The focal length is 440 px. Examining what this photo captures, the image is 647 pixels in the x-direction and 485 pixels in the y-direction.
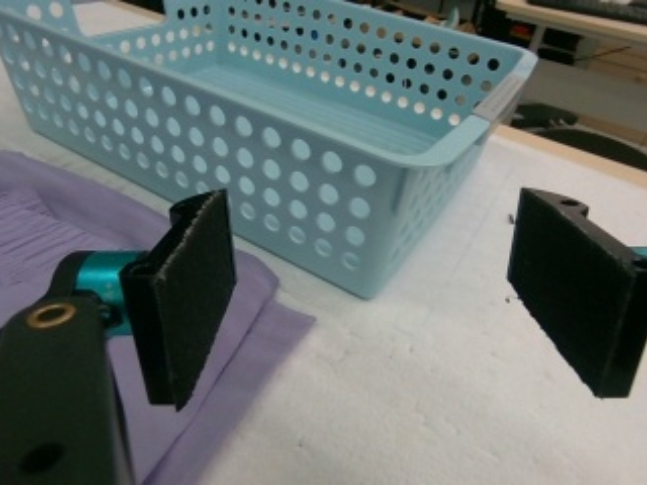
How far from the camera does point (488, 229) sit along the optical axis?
0.272m

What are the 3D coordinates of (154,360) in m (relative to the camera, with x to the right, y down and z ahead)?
(-0.029, 0.020, 0.076)

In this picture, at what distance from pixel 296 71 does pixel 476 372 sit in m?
0.308

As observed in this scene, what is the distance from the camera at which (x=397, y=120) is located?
36.3 centimetres

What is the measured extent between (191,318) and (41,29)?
0.222 meters

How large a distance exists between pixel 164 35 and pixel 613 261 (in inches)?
15.29

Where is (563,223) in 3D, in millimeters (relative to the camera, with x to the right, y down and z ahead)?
(49, -4, 88)

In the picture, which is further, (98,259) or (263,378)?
(263,378)

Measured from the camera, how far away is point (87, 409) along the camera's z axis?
0.172 ft

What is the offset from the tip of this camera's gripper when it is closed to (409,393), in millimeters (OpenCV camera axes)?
(22, 54, 63)

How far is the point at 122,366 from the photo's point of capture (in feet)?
0.565

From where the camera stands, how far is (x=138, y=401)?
16.2 centimetres

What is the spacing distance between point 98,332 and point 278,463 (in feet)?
0.353

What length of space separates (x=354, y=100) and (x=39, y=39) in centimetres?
22.7

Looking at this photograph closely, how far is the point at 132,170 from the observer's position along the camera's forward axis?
0.850 feet

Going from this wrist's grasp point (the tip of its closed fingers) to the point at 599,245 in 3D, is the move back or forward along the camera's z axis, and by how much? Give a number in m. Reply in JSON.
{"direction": "back", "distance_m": 0.034}

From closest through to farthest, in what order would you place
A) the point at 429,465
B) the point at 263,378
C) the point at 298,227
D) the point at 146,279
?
the point at 146,279
the point at 429,465
the point at 263,378
the point at 298,227

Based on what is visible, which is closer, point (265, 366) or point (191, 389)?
point (191, 389)

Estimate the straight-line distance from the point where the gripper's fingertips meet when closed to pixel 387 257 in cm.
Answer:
8.5

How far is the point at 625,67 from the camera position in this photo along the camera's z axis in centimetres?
175.4

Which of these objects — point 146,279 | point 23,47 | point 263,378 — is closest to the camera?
point 146,279

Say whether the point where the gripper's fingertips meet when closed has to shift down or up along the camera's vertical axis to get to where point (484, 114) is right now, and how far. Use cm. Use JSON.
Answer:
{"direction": "up", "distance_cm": 6.5}

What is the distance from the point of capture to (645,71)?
1717 mm

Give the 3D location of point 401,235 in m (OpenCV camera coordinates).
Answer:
(0.035, -0.003, 0.195)

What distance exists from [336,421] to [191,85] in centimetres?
15.0

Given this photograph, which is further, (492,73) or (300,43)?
(300,43)

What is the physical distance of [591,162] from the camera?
15.86 inches
